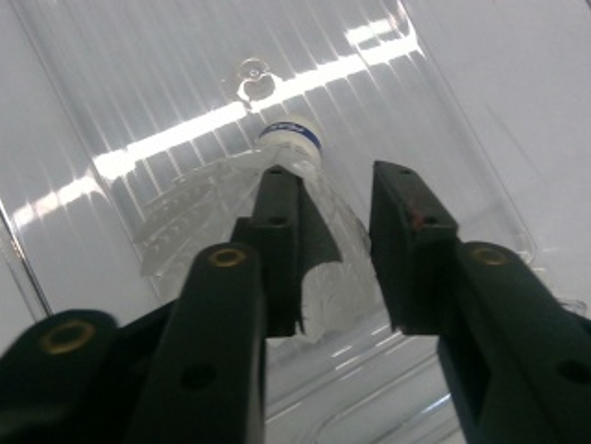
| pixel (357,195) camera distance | 17.3 centimeters. |
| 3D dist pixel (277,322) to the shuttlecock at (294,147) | 7.6 centimeters. |
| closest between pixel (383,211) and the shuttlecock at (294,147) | Pixel (383,211). |
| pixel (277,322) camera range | 8.6 centimeters. |
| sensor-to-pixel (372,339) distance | 16.8 centimeters. |
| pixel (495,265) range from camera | 7.6 centimeters. |
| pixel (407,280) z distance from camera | 8.6 centimeters. |
